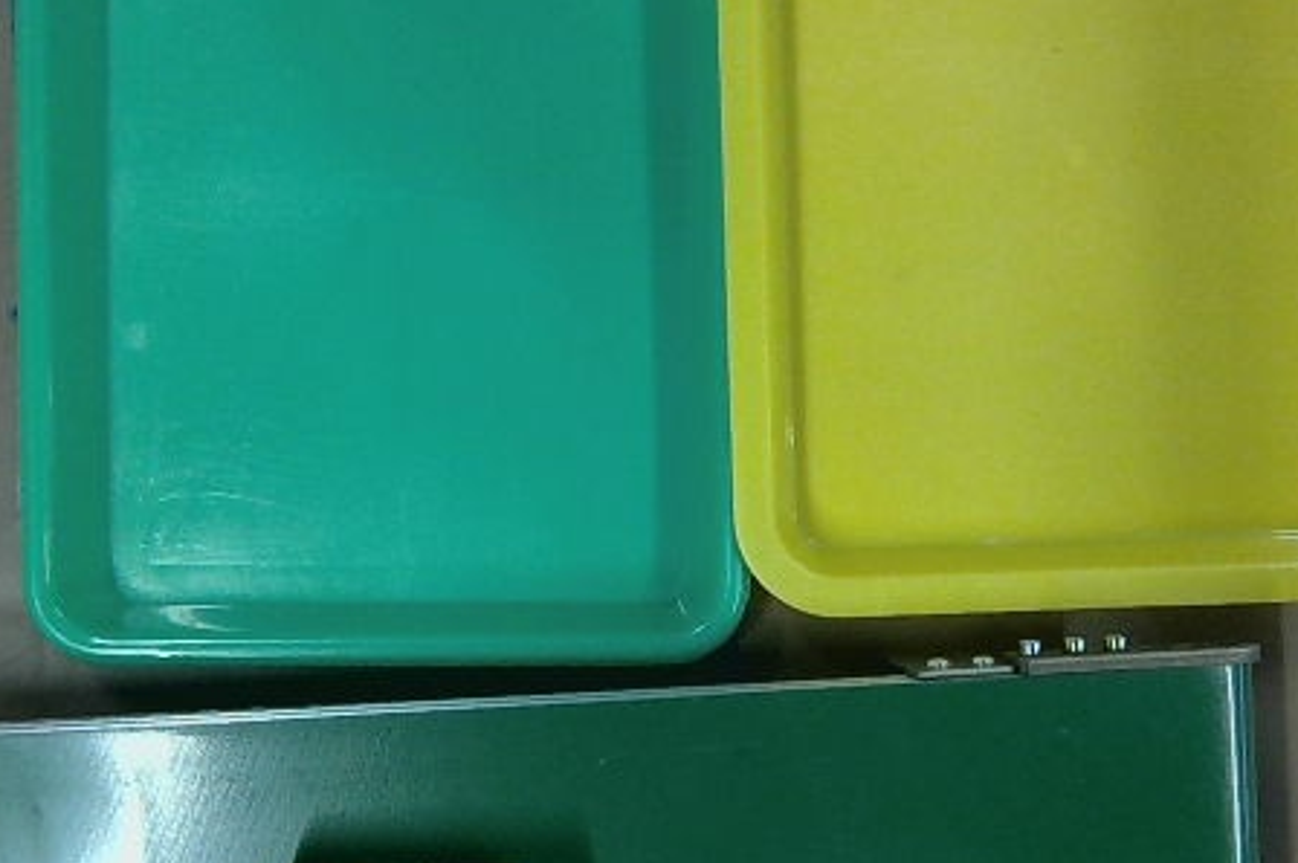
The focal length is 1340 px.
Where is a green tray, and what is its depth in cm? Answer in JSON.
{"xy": [378, 389], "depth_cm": 49.3}
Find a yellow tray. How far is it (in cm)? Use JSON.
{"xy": [1099, 267], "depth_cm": 50.4}
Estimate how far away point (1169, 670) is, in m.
0.440
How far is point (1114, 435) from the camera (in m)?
0.507
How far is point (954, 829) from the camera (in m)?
0.439
